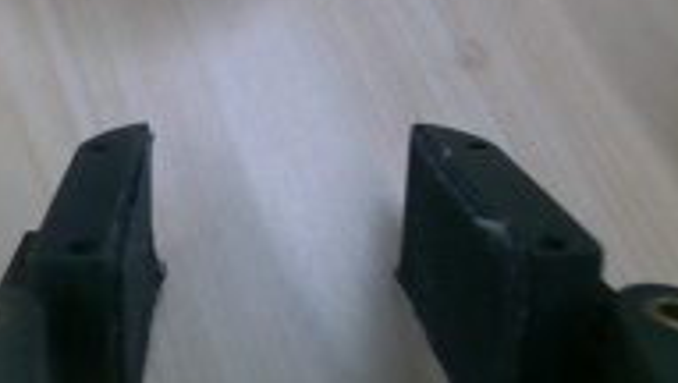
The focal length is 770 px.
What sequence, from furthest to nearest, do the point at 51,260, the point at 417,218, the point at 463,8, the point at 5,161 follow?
the point at 463,8 → the point at 5,161 → the point at 417,218 → the point at 51,260

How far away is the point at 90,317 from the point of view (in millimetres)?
70

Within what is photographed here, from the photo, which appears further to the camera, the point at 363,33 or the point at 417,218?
the point at 363,33

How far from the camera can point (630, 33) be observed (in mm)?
138

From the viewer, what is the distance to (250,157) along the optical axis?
11.9 centimetres

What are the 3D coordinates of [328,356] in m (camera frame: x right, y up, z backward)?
(-0.002, -0.022, -0.108)

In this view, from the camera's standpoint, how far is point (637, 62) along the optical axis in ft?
0.44

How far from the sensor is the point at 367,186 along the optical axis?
0.393 feet

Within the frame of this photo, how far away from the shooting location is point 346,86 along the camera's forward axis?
12.7cm

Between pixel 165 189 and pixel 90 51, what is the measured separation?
0.094 ft

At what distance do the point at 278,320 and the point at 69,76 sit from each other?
0.05 m

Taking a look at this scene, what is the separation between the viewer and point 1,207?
0.359 ft

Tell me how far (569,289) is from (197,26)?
79mm

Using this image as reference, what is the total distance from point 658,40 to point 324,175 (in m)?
0.06

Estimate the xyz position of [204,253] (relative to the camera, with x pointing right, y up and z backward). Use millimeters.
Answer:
(-20, -9, -111)

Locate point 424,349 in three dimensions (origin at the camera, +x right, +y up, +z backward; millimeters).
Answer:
(11, -21, -110)

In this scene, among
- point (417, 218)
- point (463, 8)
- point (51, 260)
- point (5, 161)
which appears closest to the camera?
point (51, 260)

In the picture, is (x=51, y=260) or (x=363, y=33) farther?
(x=363, y=33)

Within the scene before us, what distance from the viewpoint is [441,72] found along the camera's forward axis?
5.12 inches

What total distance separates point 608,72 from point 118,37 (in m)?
0.08

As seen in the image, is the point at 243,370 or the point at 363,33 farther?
the point at 363,33

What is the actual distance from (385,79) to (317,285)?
1.46 inches

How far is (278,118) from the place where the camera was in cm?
12.2
